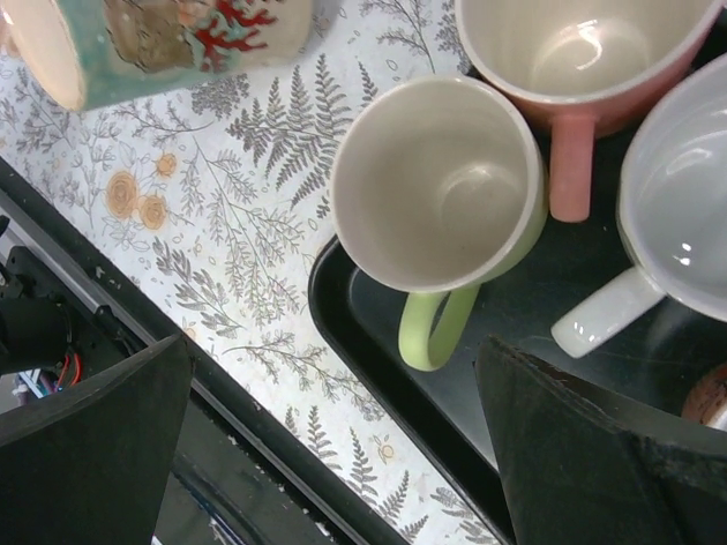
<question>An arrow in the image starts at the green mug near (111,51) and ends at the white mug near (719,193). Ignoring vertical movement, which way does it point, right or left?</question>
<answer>Right</answer>
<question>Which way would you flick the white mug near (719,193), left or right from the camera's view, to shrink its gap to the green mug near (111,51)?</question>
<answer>Left</answer>
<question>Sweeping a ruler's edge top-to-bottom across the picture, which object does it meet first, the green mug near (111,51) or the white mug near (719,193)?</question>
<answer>The green mug</answer>
